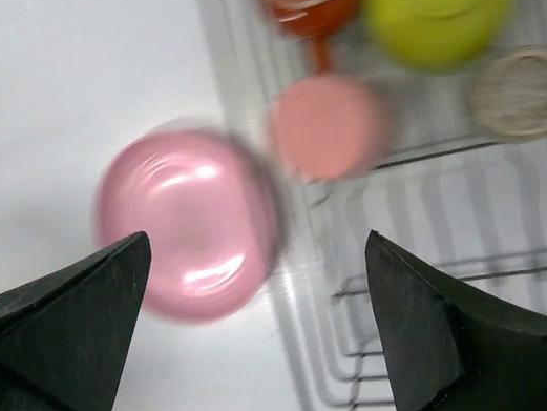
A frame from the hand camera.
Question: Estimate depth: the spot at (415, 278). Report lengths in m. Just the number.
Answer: 0.101

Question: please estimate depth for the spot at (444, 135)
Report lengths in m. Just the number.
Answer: 0.352

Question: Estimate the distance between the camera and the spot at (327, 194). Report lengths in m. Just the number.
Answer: 0.388

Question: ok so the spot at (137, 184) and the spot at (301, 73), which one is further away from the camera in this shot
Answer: spot at (137, 184)

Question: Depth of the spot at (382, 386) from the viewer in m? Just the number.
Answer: 0.413

